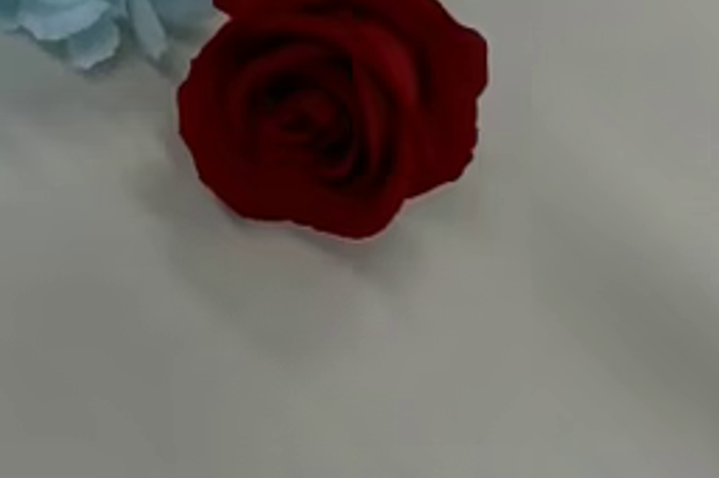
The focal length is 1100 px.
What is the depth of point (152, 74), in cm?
36.1
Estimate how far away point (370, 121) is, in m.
0.314
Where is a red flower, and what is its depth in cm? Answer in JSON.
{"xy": [325, 82], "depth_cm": 31.7}
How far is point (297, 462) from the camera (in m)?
0.303
